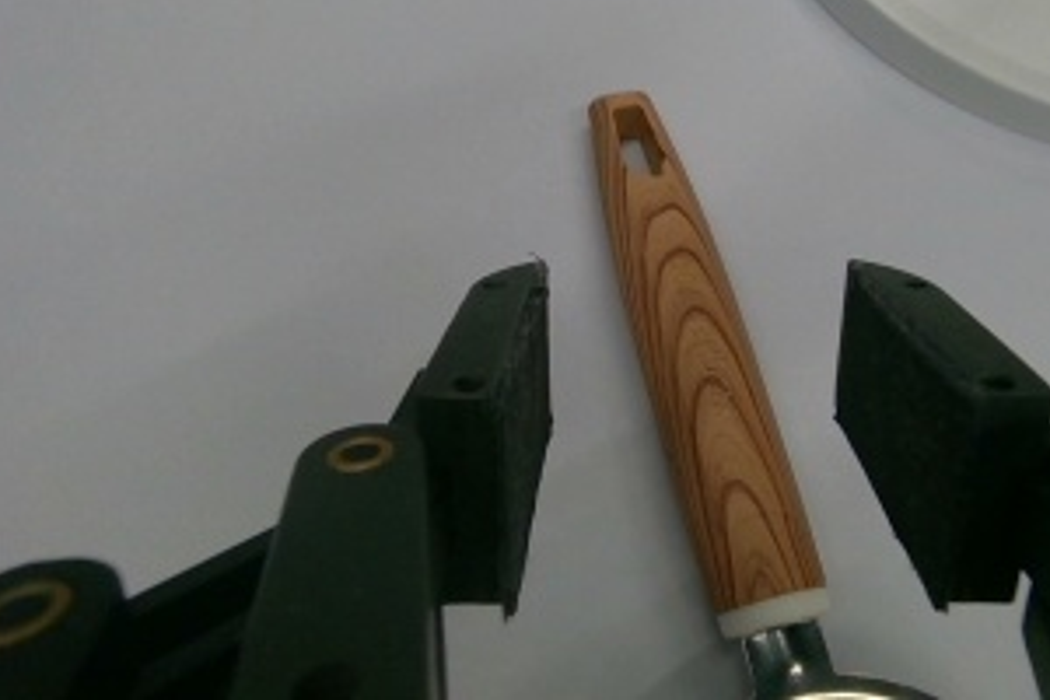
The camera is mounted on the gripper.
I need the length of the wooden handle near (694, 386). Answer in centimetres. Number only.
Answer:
11.8
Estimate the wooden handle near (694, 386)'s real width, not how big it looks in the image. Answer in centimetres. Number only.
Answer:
2.1
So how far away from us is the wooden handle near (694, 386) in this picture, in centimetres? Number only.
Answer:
14.2
